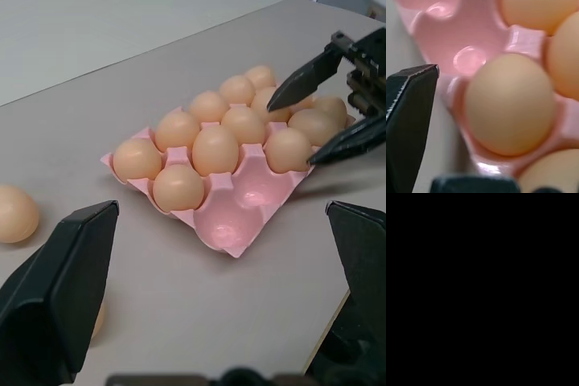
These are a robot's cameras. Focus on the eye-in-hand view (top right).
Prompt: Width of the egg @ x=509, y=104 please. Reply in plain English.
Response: Measured across, the egg @ x=509, y=104 comes to 1.6 in.

